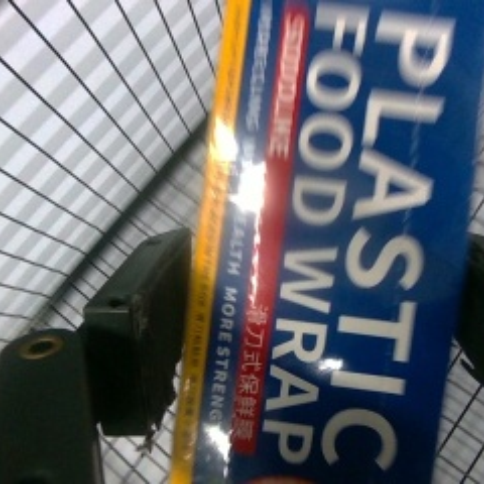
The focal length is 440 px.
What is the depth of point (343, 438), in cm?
8.2
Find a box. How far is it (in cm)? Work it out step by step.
Position in the image: (331, 257)
Edges: (198, 227), (465, 256)
Apparent size = √((465 - 198)² + (256 - 227)²) = 269 px
Physical size ≈ 4.6 cm
Depth = focal length · physical size / apparent size = 440 · 4.6 / 269 = 7.5 cm
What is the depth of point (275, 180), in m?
0.08
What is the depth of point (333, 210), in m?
0.08
